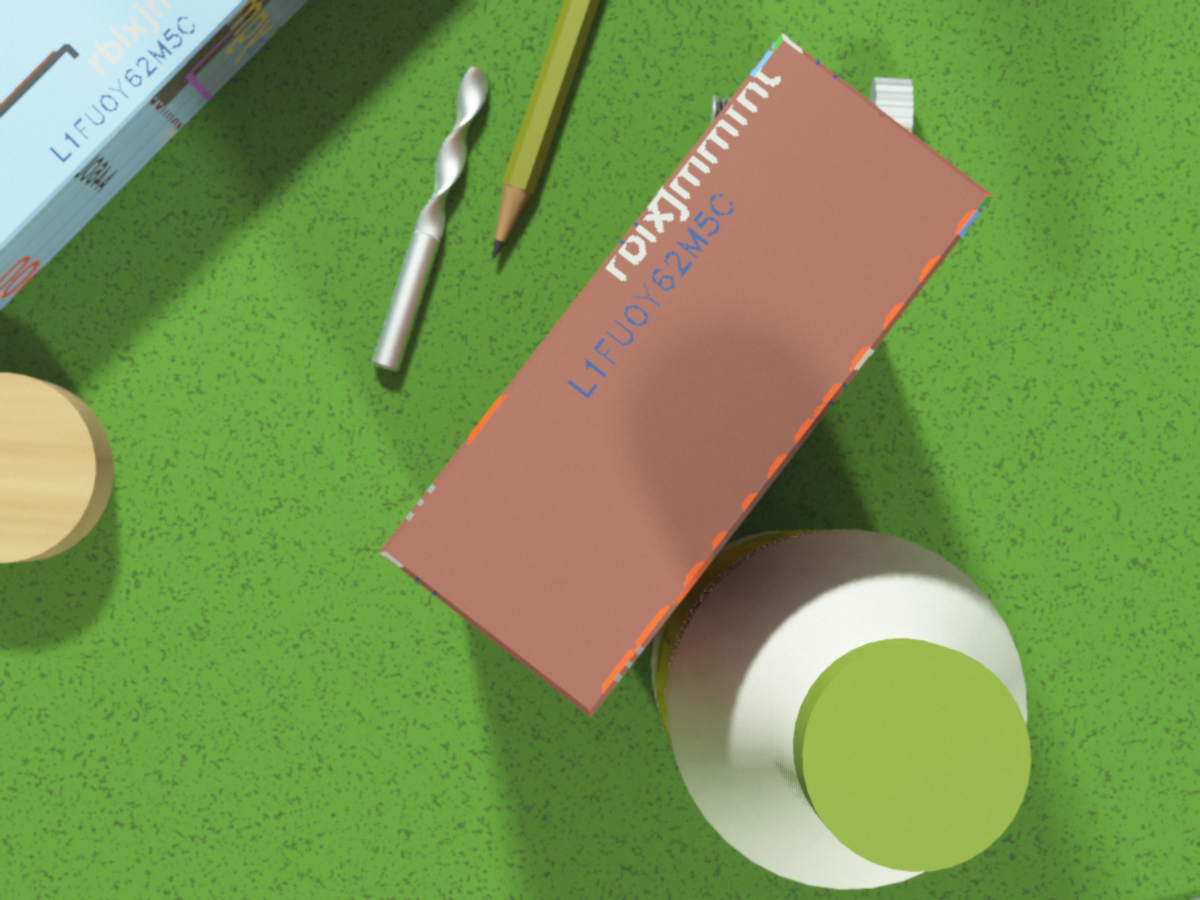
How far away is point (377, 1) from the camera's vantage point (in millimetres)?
574

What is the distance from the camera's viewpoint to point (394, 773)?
1.866 ft

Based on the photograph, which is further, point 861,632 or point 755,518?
point 755,518

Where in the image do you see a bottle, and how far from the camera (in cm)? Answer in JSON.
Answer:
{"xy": [844, 706], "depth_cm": 33.9}

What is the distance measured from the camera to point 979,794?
0.34 metres

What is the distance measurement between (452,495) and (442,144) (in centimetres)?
19.9

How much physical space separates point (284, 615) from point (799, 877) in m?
0.18

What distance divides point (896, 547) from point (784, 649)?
0.04m

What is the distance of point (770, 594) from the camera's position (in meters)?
0.42

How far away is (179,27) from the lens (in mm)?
533

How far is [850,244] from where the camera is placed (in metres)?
0.39

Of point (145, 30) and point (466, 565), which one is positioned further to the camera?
point (145, 30)

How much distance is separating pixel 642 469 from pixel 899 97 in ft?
0.63

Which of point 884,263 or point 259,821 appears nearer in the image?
point 884,263

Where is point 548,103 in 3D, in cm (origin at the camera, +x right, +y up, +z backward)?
(-1.1, 7.6, -56.6)

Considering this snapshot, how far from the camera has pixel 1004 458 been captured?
22.48 inches

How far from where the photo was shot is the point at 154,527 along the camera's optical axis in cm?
57.0

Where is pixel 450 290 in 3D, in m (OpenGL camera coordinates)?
(-0.033, 0.035, -0.572)
